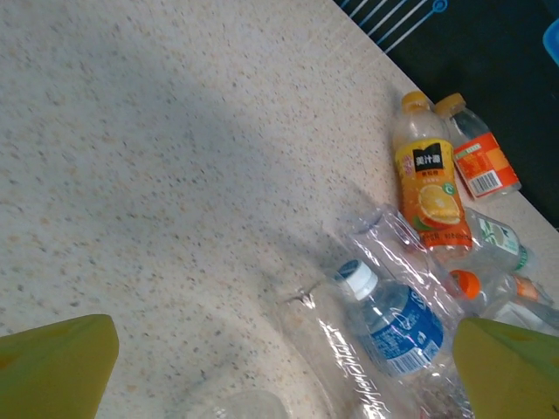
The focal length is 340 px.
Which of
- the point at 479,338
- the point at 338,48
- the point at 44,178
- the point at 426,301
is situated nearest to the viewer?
the point at 479,338

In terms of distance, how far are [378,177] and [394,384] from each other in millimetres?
222

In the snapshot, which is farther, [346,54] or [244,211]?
[346,54]

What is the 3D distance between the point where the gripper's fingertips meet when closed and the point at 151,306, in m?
0.154

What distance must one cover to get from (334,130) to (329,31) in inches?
5.90

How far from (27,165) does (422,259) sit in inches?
12.12

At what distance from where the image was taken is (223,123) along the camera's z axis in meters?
0.295

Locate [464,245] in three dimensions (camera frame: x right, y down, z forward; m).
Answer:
(0.181, 0.036, 0.331)

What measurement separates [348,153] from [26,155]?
28.7cm

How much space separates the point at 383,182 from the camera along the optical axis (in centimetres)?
39.3

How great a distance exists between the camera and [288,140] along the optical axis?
33.1cm

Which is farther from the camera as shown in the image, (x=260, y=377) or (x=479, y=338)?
(x=260, y=377)

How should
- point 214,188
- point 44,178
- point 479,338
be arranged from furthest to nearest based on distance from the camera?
point 214,188
point 44,178
point 479,338

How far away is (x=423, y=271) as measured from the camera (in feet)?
0.999

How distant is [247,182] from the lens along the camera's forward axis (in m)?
0.290

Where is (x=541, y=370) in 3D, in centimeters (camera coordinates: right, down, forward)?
(4.8, 3.0, 6.2)

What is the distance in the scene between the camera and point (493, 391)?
7.6cm

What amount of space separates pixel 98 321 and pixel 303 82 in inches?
13.24

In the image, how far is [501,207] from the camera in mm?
543

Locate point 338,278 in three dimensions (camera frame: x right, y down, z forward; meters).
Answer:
(0.046, 0.055, 0.266)

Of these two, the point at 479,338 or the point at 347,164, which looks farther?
the point at 347,164

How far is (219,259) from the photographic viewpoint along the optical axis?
254mm

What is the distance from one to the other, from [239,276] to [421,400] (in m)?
0.180

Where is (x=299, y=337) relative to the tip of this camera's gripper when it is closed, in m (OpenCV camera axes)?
(0.014, 0.067, 0.174)

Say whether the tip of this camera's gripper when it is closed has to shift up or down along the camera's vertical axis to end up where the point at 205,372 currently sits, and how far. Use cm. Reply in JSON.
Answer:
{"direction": "down", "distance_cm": 7.4}

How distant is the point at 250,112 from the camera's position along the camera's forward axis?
1.036 feet

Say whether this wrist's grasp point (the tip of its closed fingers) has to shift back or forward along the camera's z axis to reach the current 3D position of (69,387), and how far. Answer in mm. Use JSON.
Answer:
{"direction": "back", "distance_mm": 17}
